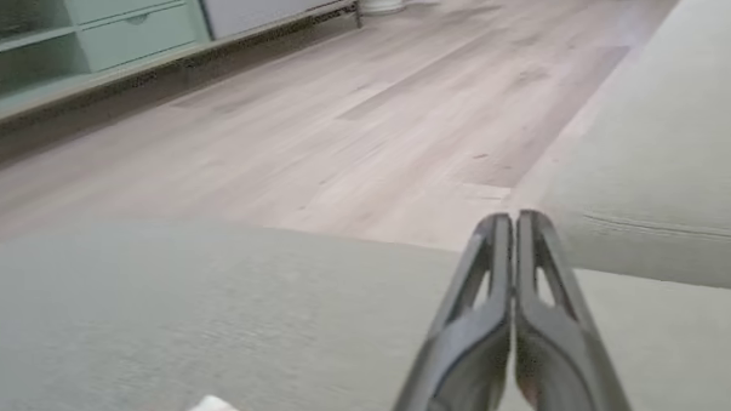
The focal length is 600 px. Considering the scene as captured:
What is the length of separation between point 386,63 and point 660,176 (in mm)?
1991

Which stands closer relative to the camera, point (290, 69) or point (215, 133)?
point (215, 133)

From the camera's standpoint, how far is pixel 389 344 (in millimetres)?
325

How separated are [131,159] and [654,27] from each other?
1.940m

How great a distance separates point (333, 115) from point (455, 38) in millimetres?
982

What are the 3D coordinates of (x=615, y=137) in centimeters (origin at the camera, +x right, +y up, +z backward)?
(25.0, 6.9, -56.9)

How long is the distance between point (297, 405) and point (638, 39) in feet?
7.319

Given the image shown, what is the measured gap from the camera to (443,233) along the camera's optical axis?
1.148 m

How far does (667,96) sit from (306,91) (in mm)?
1702

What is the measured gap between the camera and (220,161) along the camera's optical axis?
67.42 inches

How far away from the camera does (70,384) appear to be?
35.5cm

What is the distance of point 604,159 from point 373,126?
1.250 meters

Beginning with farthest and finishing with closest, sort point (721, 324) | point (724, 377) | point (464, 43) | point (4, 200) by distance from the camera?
point (464, 43)
point (4, 200)
point (721, 324)
point (724, 377)

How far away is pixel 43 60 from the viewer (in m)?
2.133

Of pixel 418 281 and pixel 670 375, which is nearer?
pixel 670 375

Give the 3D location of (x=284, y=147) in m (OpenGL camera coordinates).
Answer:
(-0.214, 0.161, -1.732)

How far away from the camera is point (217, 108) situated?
7.126 ft

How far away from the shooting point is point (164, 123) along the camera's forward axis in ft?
7.011

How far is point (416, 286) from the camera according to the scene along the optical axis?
1.243 ft

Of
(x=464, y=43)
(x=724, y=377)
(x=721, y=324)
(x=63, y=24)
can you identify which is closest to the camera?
(x=724, y=377)

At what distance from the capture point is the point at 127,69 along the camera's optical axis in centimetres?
217.2

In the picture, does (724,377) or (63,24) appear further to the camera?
(63,24)

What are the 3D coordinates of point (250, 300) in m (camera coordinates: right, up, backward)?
(-0.069, -0.058, -0.399)
